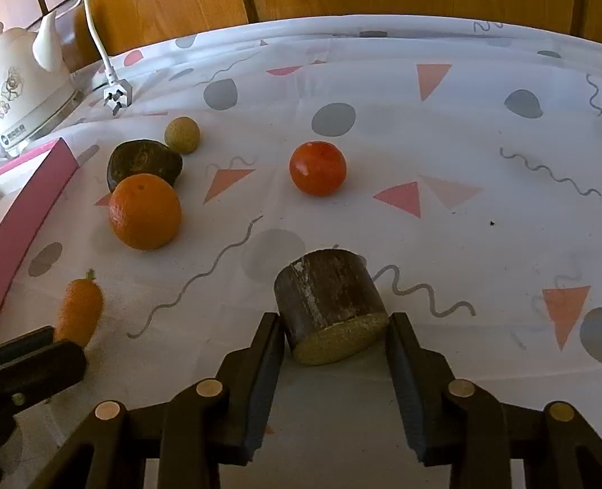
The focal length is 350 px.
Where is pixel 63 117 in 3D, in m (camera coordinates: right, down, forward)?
(-0.342, -0.172, 0.384)

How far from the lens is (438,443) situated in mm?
64

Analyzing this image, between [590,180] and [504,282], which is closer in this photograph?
[504,282]

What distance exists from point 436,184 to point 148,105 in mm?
261

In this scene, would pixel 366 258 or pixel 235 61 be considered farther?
pixel 235 61

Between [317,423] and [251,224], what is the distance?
0.104 m

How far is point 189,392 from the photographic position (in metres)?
0.078

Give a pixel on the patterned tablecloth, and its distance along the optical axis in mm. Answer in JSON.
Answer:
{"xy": [510, 186], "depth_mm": 160}

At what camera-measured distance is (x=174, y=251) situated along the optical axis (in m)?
0.172

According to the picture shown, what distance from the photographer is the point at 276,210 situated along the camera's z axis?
0.180 m

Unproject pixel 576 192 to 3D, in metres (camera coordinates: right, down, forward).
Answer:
(0.152, -0.027, 0.147)

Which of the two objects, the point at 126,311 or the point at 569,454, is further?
the point at 126,311

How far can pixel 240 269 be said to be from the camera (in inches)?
6.23

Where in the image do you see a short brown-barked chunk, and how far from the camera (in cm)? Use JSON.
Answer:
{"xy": [326, 298], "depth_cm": 10.6}

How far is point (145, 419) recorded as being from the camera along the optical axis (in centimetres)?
7.4

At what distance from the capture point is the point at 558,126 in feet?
0.594

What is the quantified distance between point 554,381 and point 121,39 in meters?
0.592

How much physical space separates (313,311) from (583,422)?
8.4 cm

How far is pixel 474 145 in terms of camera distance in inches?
7.28
